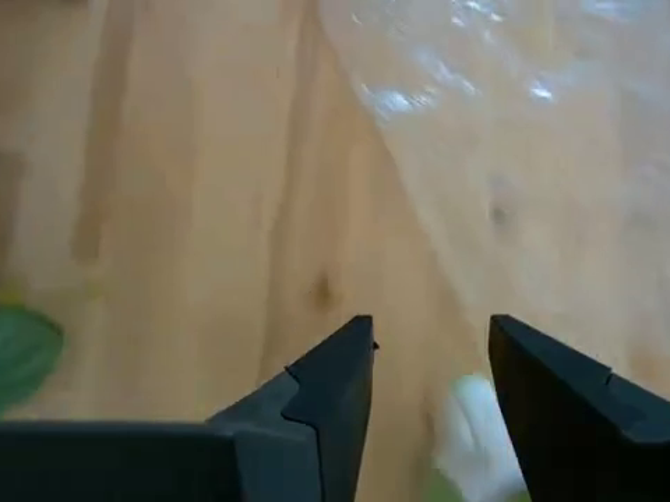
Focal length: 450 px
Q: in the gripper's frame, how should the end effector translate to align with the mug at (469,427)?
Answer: Move 4cm right and 13cm down.
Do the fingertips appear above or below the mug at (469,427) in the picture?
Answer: The fingertips appear above the mug at (469,427) in the picture.
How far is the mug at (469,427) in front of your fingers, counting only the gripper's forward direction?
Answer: 12cm.
